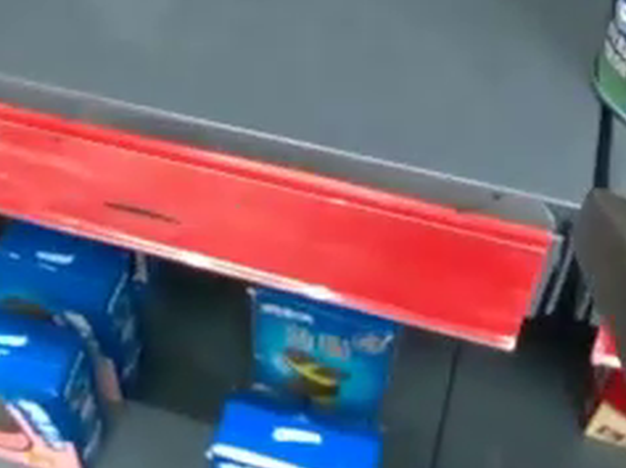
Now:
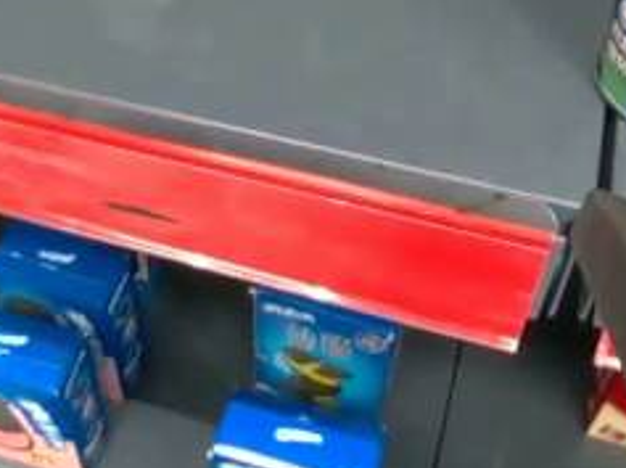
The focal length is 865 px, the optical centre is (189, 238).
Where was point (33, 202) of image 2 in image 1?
[32, 202]
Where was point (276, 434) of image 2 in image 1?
[274, 435]
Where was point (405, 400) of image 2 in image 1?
[403, 400]
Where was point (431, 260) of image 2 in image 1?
[429, 259]
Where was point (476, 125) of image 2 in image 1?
[474, 125]
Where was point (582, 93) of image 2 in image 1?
[579, 94]
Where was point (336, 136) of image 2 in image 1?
[334, 136]
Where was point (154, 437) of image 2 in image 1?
[153, 438]
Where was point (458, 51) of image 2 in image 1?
[455, 52]
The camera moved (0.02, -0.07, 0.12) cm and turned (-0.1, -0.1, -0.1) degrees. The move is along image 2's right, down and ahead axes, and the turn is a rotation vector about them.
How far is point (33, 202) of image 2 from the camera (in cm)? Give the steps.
In image 1: (32, 202)
Lens distortion: small
Corrected for the turn = (32, 202) rotated by (0.1, 0.1, 0.1) degrees = (34, 200)
Disparity in y = 200 - 202 = -2 px, too small to triangulate
Estimated depth ≈ 30.7 cm
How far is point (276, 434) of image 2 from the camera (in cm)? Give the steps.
In image 1: (274, 435)
Lens distortion: small
Corrected for the turn = (274, 435) rotated by (0.1, 0.1, 0.1) degrees = (275, 434)
Disparity in x = 275 - 276 = -1 px, too small to triangulate
Estimated depth ≈ 49.7 cm
